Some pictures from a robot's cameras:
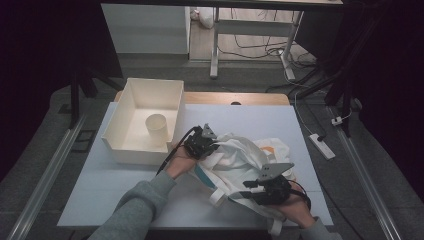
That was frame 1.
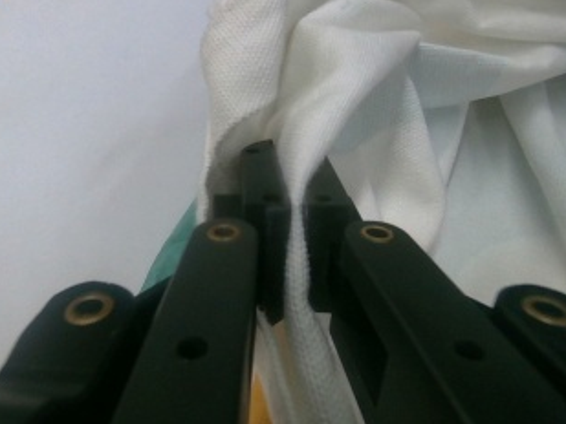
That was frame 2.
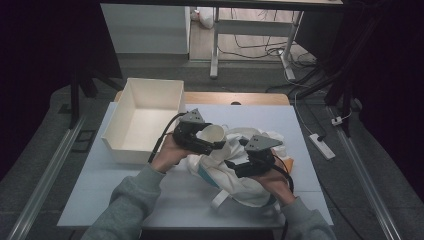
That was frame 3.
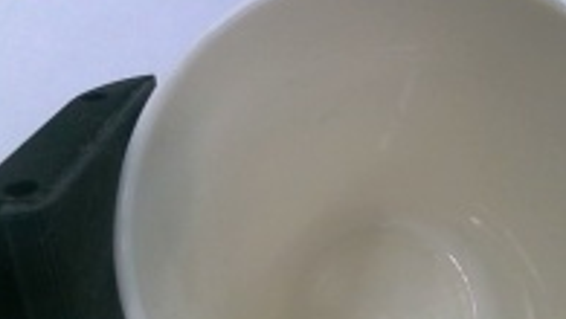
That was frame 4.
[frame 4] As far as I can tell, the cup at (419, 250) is 12.6 cm from the camera.
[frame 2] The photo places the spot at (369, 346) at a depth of 7.2 cm.
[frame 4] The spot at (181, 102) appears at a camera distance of 9.4 cm.
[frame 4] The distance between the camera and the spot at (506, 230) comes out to 11.3 cm.
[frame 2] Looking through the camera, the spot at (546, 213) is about 17.4 cm away.
